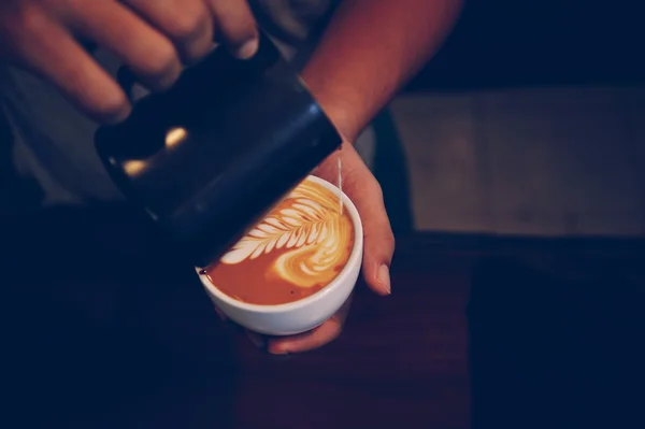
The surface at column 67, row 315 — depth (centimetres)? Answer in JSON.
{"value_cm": 57.5}
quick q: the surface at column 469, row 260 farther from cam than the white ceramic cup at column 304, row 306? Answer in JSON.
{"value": true}
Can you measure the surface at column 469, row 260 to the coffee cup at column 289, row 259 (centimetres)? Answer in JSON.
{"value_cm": 14.4}
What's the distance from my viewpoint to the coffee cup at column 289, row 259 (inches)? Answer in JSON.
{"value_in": 19.7}
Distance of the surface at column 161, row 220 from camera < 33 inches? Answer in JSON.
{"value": true}
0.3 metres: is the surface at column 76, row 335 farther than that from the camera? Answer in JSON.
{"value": true}
